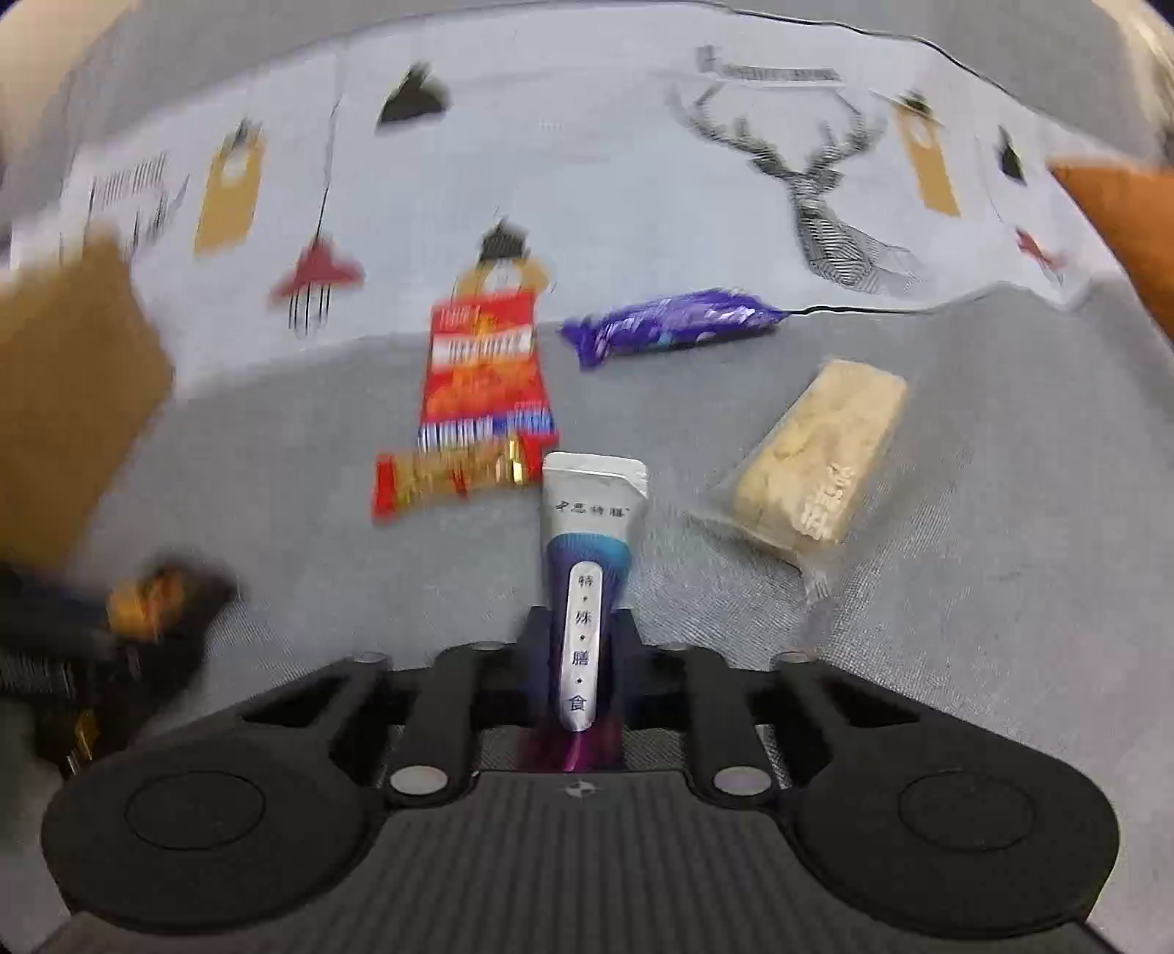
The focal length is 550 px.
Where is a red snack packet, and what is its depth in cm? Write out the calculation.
Pixel: (483, 385)
Edge pixels: (427, 373), (539, 367)
Span in the image = √((539 − 427)² + (373 − 367)²) = 112 px
Actual span ≈ 5.7 cm
Depth = focal length × actual span / span in the image = 550 × 5.7 / 112 = 28.0 cm
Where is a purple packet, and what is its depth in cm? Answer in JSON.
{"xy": [698, 316], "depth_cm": 27.1}
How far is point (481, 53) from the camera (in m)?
0.32
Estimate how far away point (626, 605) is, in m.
0.17
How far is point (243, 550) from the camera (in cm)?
20.1
